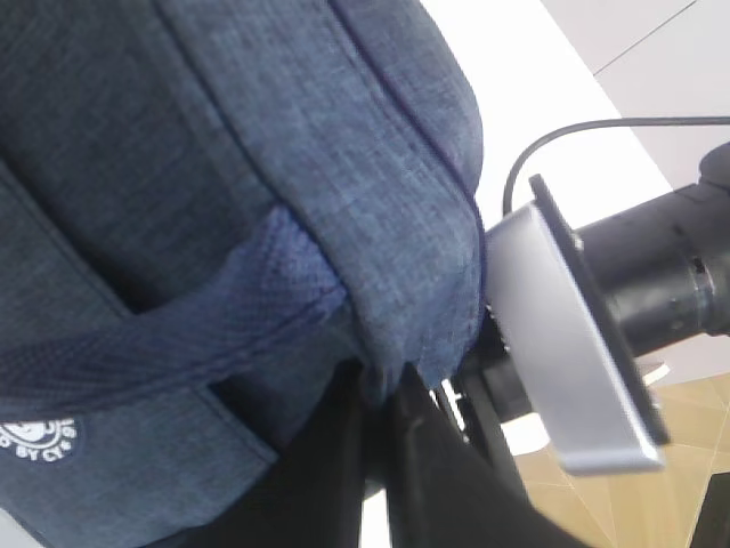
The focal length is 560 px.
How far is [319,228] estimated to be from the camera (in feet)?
0.32

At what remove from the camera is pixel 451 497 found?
0.07m

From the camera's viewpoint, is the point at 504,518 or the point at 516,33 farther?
the point at 516,33

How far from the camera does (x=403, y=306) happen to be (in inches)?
4.03

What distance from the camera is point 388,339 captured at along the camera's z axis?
10.1 cm

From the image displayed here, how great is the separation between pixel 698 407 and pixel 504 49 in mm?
1567

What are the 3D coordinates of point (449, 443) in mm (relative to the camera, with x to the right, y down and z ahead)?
(13, 28, 85)

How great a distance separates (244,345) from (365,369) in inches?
0.97

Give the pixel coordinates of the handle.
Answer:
(172, 331)

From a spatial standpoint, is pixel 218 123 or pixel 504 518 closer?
pixel 504 518

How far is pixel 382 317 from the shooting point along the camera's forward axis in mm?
100

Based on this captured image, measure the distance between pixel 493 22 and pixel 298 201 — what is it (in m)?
0.53

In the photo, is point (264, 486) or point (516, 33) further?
point (516, 33)

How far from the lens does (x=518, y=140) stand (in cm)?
50.9

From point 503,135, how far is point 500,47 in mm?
107

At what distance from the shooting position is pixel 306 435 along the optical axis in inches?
3.43

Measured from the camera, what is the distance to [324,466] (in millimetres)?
79

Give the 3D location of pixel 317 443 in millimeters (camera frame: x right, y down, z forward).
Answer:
(-7, 28, 85)
